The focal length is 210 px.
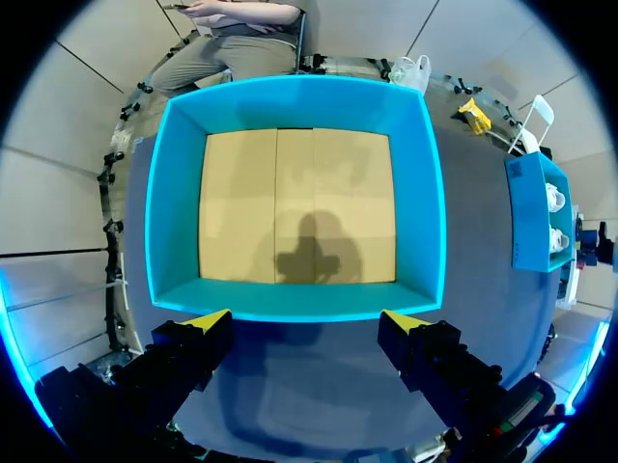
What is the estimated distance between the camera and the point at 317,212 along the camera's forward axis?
0.34 metres

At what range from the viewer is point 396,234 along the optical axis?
0.34 meters

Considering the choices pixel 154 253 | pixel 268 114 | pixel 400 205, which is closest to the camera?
pixel 154 253

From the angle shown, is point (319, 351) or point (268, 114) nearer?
point (268, 114)

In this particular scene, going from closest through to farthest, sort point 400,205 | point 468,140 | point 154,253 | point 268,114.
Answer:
point 154,253, point 268,114, point 400,205, point 468,140

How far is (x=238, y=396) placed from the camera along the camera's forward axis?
34.2 centimetres

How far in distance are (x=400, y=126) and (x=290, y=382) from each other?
52.8cm

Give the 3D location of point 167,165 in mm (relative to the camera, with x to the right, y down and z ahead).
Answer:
(-200, -101, 230)

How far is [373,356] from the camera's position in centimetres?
34.4

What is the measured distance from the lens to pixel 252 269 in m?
0.34

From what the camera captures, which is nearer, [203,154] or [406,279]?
[406,279]

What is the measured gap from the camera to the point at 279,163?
0.34 meters

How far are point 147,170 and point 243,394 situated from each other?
0.55m

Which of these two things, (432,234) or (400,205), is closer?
(432,234)

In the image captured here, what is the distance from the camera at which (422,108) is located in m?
0.20

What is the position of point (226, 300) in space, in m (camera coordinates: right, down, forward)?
(-0.103, 0.082, 0.238)

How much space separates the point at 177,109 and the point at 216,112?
69mm

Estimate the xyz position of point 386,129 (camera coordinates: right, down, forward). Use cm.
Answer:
(14.6, -19.5, 31.8)

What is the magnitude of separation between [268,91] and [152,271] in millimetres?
287

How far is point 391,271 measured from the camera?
0.34 m

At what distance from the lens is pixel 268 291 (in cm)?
29.0

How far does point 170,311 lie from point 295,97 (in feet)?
1.51

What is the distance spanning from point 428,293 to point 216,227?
1.149 feet
